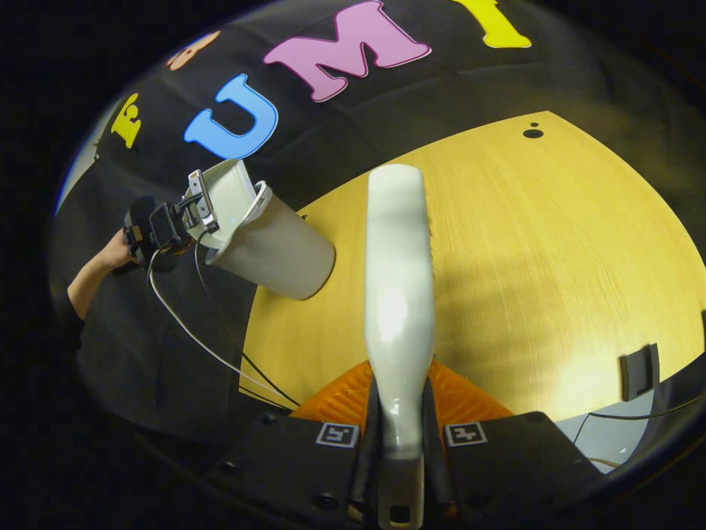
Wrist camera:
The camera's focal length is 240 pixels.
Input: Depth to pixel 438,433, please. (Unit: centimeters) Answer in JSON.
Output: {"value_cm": 6.0}
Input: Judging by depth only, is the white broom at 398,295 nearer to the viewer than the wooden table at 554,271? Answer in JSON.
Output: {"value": true}
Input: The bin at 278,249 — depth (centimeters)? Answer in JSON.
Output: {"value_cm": 45.1}
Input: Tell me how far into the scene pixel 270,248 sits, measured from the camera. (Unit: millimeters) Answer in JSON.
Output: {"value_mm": 441}
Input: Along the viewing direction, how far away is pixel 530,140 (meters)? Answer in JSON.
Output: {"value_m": 0.351}
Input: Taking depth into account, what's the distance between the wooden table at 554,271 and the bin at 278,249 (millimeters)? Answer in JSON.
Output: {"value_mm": 471}
